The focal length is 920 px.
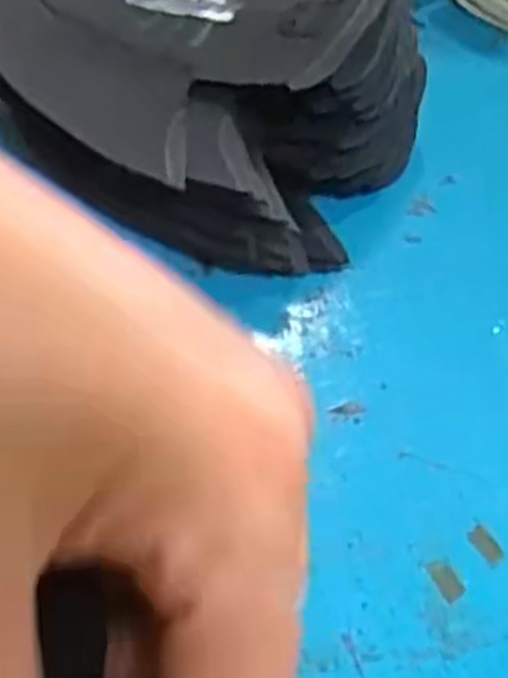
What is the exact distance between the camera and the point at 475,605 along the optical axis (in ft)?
0.993

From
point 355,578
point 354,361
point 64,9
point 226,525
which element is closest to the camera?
point 226,525

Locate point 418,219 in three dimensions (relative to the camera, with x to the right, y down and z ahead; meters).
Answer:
(0.076, -0.056, 0.431)

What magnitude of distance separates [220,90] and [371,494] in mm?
179

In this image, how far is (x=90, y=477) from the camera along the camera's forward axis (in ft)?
0.389

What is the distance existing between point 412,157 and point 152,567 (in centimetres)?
35.8

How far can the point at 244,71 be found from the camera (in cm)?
38.9

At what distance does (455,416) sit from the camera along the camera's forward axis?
357 millimetres

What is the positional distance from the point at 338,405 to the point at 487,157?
182 millimetres

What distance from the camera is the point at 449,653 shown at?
29.1 centimetres

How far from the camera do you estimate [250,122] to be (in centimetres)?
39.5

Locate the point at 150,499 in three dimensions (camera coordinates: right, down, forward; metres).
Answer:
(-0.013, 0.021, 0.118)

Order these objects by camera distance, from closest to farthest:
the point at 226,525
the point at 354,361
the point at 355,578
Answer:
the point at 226,525, the point at 355,578, the point at 354,361

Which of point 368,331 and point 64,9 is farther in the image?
point 64,9

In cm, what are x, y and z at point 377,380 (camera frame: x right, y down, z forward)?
(4.9, 1.7, 36.5)

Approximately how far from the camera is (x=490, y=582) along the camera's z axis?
309 mm

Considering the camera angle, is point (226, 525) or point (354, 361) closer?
point (226, 525)

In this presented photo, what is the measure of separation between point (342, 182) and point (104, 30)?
0.429 ft

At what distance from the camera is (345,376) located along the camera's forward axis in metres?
0.365

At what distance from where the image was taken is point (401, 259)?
0.413 metres

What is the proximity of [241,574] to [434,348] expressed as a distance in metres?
0.273

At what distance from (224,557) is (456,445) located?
24.3 centimetres

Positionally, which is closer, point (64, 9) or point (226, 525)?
point (226, 525)
